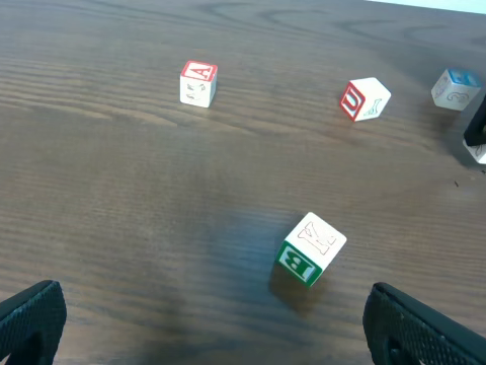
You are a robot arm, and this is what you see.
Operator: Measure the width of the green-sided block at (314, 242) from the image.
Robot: 28 mm.
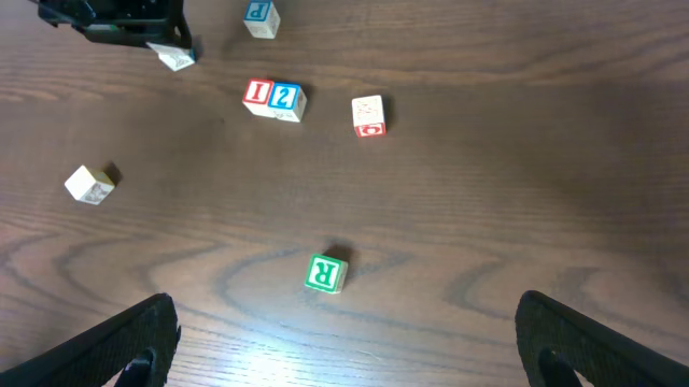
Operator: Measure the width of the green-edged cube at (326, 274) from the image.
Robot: 32 mm.
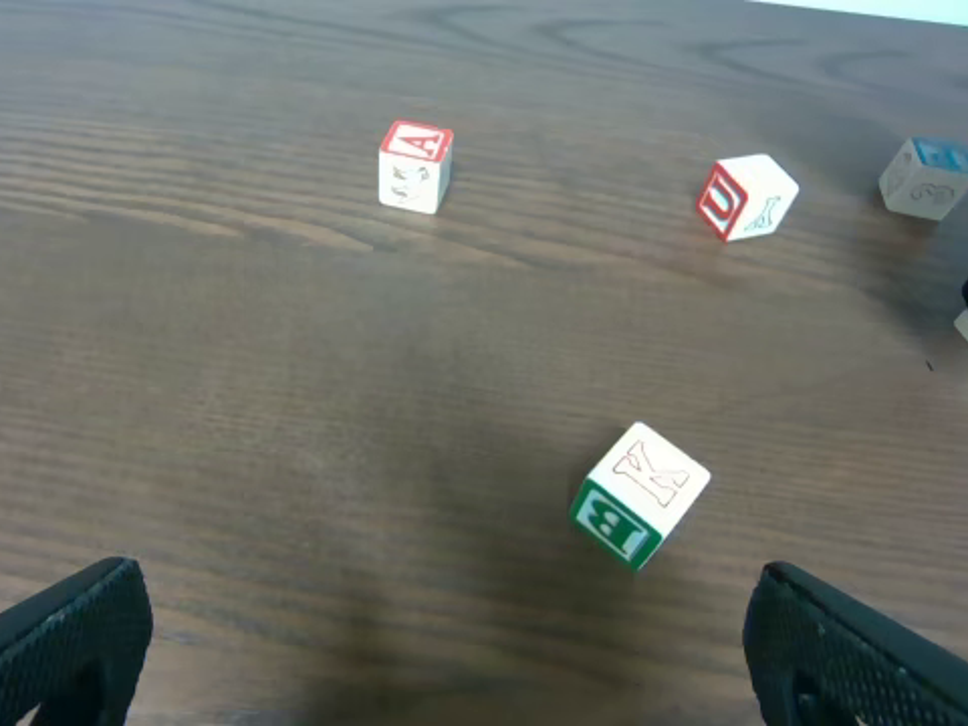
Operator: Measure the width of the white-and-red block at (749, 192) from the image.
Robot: 42 mm.
